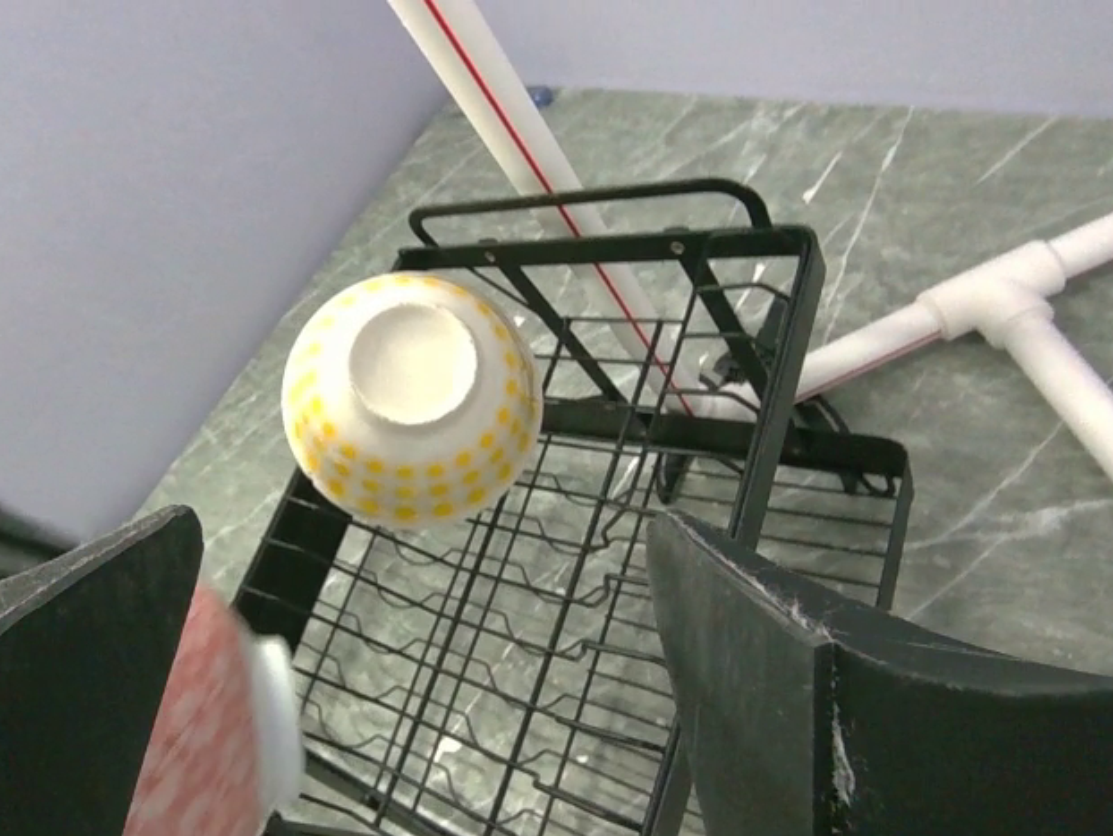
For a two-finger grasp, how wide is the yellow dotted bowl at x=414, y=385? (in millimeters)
Approximately 113 mm
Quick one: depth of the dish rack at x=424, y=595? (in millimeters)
Approximately 605 mm
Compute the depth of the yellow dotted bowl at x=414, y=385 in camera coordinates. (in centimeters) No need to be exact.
Approximately 31 cm
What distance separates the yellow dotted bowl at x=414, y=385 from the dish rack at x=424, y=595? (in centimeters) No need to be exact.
Approximately 33 cm
